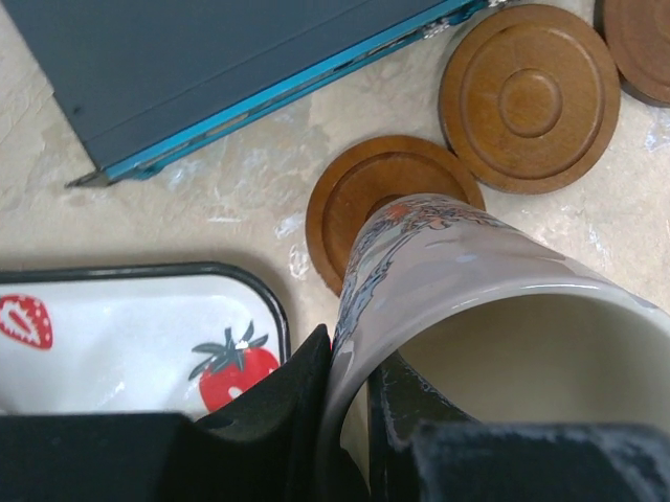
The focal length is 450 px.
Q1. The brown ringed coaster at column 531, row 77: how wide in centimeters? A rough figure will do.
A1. 11 cm

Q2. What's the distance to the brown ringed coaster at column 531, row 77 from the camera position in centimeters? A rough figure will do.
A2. 27 cm

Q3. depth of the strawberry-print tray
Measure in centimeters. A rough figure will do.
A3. 27 cm

